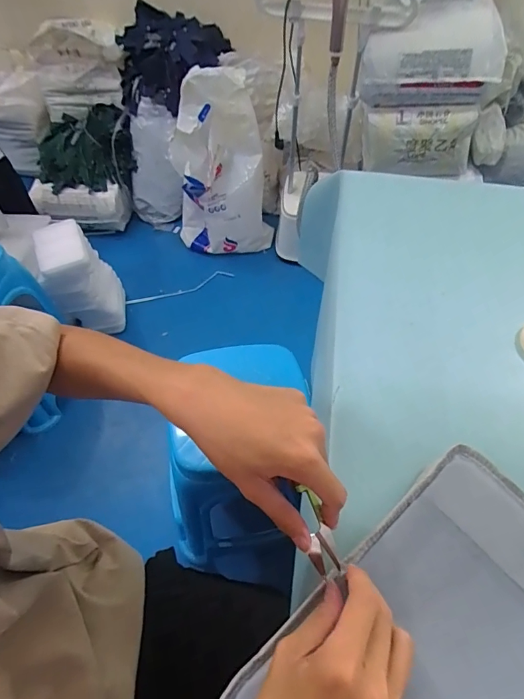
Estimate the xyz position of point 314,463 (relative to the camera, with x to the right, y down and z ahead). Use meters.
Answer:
(0.037, 0.081, 0.295)

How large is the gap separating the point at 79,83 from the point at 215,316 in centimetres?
114.2

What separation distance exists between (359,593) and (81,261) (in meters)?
1.195

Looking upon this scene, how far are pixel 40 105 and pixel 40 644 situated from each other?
213.7 centimetres

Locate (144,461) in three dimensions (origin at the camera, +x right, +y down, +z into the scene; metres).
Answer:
(-0.341, 0.326, 1.215)

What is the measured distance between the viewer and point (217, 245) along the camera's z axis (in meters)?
1.723

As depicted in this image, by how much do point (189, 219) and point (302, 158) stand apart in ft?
1.824

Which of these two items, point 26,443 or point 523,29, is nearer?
point 26,443

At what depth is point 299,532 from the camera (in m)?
0.316

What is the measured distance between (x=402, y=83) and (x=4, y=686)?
5.148 feet

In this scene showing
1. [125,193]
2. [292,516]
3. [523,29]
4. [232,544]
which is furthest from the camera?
[125,193]

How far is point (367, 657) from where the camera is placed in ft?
0.814

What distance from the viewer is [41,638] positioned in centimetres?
40.6

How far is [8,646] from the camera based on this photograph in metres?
0.384

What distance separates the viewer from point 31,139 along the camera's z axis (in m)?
1.945

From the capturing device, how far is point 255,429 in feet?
1.000

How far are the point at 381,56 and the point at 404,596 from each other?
4.817ft

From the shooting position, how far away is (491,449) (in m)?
0.465

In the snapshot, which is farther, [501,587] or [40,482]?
[40,482]

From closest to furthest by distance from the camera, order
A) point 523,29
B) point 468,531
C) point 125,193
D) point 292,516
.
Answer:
1. point 292,516
2. point 468,531
3. point 523,29
4. point 125,193

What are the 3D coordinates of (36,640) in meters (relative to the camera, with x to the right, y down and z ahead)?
(-0.220, 0.283, 0.402)

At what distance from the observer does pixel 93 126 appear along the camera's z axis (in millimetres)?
1817

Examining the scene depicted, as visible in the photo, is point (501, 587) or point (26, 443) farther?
point (26, 443)
